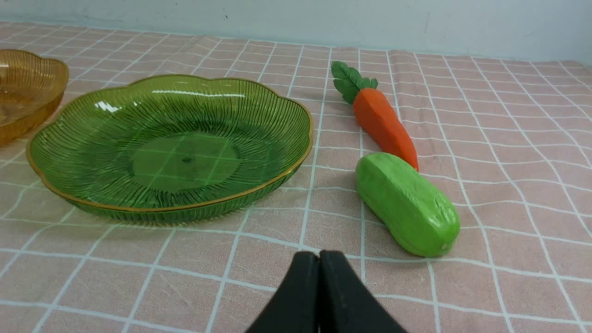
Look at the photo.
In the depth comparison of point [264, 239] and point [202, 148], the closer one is point [264, 239].
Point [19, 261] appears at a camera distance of thirty centimetres.
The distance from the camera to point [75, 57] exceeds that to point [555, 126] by thirteen centimetres.
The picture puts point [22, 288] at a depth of twenty-eight centimetres.
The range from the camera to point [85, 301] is twenty-seven centimetres.
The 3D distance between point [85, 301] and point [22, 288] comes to five centimetres.
